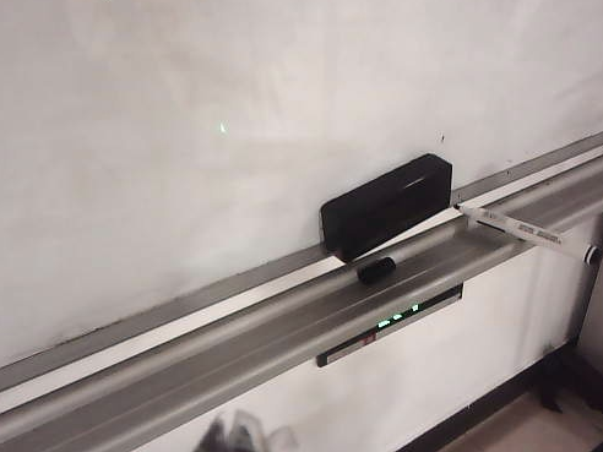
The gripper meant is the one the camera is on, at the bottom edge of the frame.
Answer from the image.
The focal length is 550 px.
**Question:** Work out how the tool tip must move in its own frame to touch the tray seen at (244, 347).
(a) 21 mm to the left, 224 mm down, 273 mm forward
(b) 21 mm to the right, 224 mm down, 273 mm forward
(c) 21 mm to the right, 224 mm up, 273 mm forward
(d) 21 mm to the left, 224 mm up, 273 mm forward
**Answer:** a

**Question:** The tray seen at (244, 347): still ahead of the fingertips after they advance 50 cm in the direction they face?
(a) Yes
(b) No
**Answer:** b

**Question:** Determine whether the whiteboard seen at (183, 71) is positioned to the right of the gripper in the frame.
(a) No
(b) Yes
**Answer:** a

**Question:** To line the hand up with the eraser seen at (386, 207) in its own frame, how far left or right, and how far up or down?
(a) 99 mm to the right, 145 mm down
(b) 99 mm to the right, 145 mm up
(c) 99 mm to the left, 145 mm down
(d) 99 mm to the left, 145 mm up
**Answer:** a

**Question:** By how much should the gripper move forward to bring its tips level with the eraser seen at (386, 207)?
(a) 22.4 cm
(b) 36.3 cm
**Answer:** b

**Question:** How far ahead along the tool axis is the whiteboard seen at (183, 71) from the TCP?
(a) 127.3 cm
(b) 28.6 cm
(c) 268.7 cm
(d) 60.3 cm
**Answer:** b

